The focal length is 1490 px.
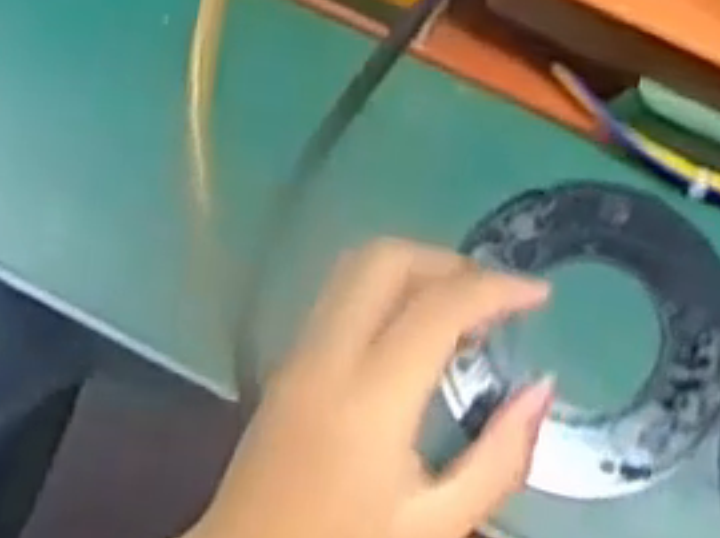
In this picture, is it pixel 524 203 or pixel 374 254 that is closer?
pixel 374 254

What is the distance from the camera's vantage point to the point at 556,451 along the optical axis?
476 millimetres

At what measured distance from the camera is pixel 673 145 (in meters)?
0.46

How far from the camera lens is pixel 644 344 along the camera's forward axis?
48.0 centimetres

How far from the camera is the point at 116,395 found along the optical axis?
0.64 meters

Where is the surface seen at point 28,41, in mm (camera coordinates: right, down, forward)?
(-110, -75, 486)

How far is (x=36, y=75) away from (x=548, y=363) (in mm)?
191

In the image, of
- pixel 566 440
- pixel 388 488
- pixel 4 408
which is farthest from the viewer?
pixel 4 408

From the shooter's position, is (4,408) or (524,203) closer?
(524,203)

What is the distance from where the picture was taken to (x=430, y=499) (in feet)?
1.35

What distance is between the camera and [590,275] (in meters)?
0.48

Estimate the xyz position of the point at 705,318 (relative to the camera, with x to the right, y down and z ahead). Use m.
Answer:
(0.109, 0.016, 0.480)

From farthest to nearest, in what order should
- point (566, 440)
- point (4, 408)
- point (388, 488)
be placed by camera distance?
point (4, 408), point (566, 440), point (388, 488)

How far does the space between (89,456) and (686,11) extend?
35.2cm

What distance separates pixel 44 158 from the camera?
1.602 feet

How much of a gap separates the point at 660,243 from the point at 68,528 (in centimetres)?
30.4

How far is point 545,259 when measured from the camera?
1.568ft

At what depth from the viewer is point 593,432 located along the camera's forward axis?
1.572 ft

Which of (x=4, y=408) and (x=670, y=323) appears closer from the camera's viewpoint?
(x=670, y=323)

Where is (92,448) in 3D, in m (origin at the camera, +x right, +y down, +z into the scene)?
(-0.117, 0.078, 0.648)

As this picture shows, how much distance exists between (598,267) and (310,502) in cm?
13.4

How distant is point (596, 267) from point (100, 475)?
26.2 cm
